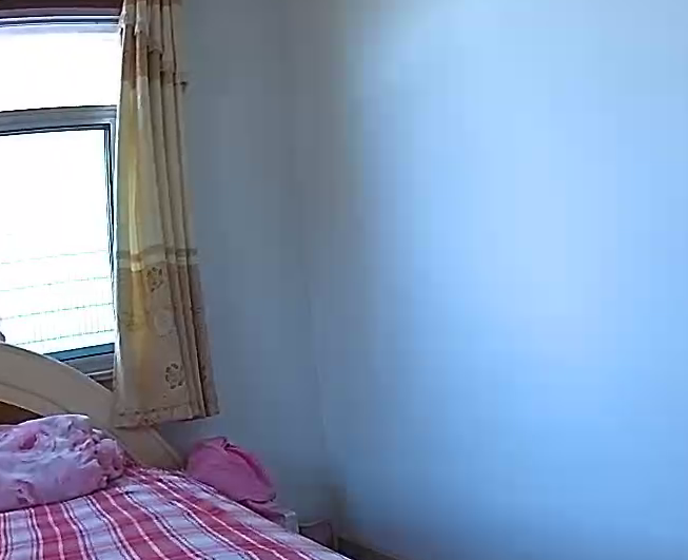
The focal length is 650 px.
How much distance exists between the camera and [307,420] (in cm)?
251.2

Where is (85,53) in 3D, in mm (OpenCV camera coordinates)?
(-1022, -959, 2349)

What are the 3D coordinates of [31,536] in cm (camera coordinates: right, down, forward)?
(-67.3, 49.3, 116.8)

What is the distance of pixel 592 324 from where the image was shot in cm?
141.2

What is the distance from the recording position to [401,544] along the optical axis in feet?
6.85

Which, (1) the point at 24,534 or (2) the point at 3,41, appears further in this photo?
(2) the point at 3,41

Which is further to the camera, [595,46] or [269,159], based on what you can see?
[269,159]

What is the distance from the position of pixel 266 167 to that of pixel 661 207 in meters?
1.69

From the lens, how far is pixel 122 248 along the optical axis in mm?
2169

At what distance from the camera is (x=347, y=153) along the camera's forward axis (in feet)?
7.57

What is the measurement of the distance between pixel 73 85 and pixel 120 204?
23.34 inches

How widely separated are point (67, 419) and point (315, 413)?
108.3 cm

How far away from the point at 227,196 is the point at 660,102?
1669 millimetres

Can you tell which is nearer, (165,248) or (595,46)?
(595,46)

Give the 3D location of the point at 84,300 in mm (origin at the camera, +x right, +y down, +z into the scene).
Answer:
(-937, 32, 2224)

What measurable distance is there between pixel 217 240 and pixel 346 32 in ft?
3.00

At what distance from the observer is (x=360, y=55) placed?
2200 mm

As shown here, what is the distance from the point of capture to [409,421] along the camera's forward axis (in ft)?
6.71

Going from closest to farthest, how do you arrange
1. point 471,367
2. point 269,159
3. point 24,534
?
point 24,534
point 471,367
point 269,159

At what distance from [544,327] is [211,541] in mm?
946

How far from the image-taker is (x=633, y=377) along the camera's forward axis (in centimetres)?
131.1

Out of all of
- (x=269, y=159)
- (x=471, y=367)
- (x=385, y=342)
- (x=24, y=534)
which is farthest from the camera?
(x=269, y=159)

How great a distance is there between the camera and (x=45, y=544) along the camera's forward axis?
1.09 m
